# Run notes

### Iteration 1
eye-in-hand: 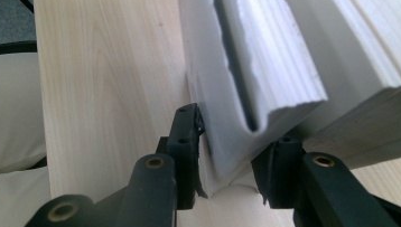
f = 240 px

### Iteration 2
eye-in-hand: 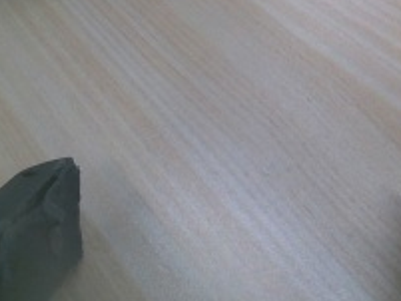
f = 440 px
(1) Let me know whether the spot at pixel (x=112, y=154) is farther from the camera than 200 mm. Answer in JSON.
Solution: {"answer": false}
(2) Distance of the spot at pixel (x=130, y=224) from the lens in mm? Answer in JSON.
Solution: {"answer_mm": 108}
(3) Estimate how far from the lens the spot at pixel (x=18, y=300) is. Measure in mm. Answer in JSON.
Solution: {"answer_mm": 68}
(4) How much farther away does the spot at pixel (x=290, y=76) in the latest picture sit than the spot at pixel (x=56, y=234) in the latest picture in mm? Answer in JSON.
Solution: {"answer_mm": 48}
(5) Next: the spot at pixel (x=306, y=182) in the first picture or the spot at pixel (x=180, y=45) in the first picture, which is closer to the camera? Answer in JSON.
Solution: {"answer": "spot at pixel (x=306, y=182) in the first picture"}
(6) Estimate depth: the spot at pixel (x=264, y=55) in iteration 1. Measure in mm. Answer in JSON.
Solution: {"answer_mm": 61}
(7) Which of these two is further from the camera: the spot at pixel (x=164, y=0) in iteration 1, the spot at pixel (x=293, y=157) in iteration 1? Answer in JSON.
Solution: {"answer": "spot at pixel (x=164, y=0) in iteration 1"}
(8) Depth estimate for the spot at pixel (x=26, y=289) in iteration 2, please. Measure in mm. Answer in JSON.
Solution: {"answer_mm": 71}
